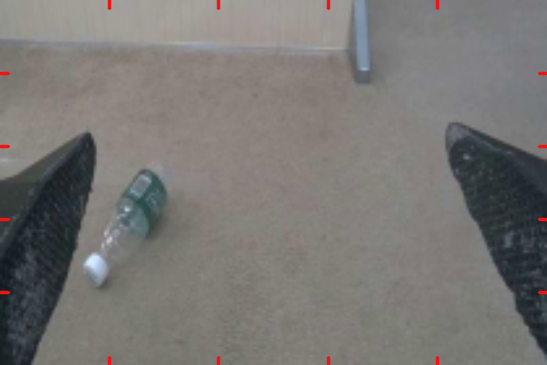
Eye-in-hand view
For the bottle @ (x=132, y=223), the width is 5.3 cm.
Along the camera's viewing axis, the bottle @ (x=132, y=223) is 63.4 cm out.
